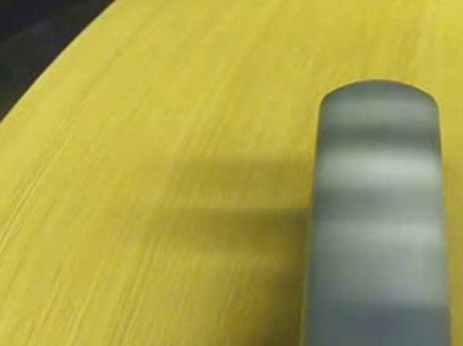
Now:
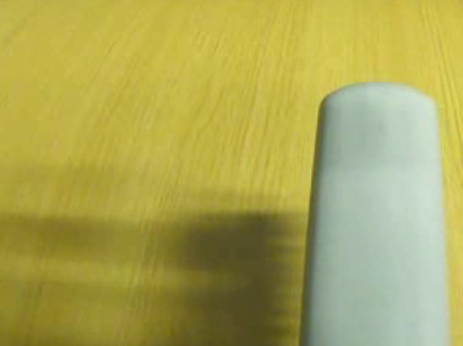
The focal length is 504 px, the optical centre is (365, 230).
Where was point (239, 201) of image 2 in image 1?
hidden
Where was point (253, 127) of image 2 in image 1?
hidden
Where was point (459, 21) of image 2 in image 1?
out of view
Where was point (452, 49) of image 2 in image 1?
out of view
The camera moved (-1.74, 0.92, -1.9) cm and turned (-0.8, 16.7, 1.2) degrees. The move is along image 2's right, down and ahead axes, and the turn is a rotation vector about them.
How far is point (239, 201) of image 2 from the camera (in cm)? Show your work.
In image 1: hidden, so can't triangulate
Depth ≈ 26.3 cm
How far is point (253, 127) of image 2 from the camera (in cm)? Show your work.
In image 1: hidden, so can't triangulate
Depth ≈ 29.6 cm
